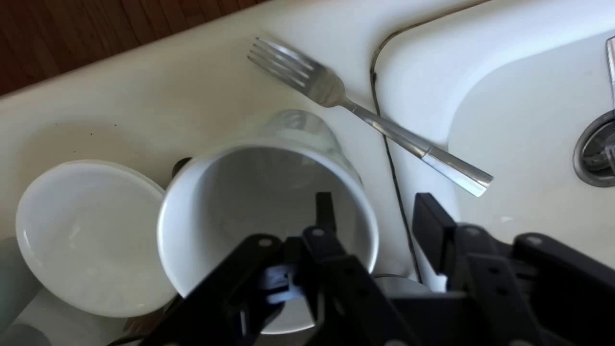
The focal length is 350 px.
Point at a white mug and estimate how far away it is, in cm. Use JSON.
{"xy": [242, 191], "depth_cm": 25.6}
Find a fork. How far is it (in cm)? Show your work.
Location: (293, 67)
Edge pixels: (254, 42), (486, 188)
Size in pixels = sqrt((486 - 254)^2 + (188 - 42)^2) = 274 px
Physical size ≈ 20.3 cm
Distance from the camera = focal length * physical size / size in pixels = 350 * 20.3 / 274 = 25.9 cm
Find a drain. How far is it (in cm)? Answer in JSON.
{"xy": [592, 167], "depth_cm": 49.8}
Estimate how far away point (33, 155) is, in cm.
29.5
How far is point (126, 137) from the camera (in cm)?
28.8
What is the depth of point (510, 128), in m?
0.46
